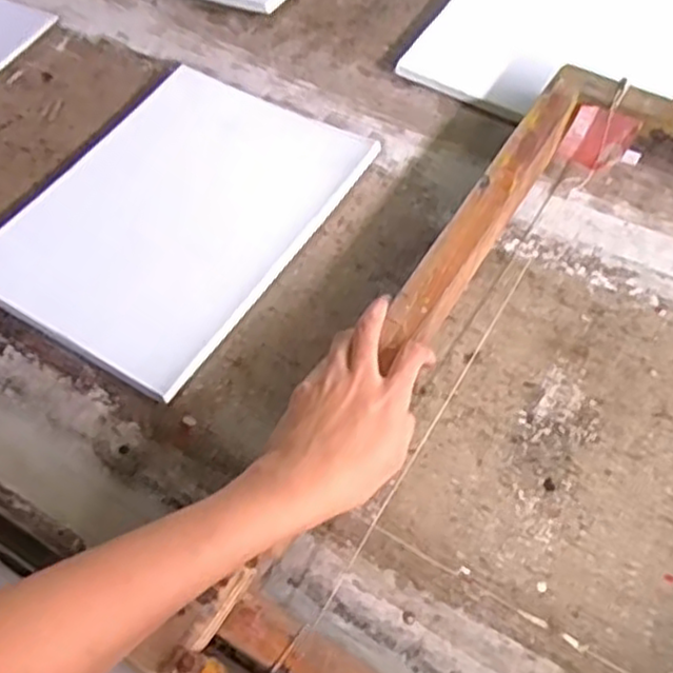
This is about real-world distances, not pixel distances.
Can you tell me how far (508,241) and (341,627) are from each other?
31.0cm

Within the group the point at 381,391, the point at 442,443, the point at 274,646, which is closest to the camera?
the point at 274,646

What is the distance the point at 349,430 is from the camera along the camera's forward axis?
0.429 metres

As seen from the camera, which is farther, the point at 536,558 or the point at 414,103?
the point at 414,103

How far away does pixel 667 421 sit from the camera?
1.619 feet

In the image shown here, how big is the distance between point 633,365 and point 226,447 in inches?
11.26

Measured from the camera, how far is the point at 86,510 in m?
0.493

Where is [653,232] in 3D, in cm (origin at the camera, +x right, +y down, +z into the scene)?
(24.9, -8.2, 57.7)

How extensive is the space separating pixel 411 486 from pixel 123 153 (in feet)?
1.228

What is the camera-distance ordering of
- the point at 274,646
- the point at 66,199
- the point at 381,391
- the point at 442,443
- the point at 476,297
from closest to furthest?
the point at 274,646
the point at 381,391
the point at 442,443
the point at 476,297
the point at 66,199

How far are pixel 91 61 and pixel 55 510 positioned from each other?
1.455 ft

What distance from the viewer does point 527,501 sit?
18.64 inches

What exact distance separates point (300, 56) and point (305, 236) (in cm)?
22.9

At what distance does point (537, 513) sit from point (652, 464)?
8.3 centimetres

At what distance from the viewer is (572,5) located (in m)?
0.713

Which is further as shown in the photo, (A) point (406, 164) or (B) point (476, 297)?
(A) point (406, 164)

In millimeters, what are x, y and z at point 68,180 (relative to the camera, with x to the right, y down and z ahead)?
(-221, -130, 636)

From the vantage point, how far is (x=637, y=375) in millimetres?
514

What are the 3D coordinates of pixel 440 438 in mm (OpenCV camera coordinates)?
(70, 68, 499)

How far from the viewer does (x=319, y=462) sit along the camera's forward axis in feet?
1.366

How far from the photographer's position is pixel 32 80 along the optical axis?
2.380ft

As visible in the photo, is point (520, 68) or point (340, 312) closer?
point (340, 312)

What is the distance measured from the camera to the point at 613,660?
42.0 cm
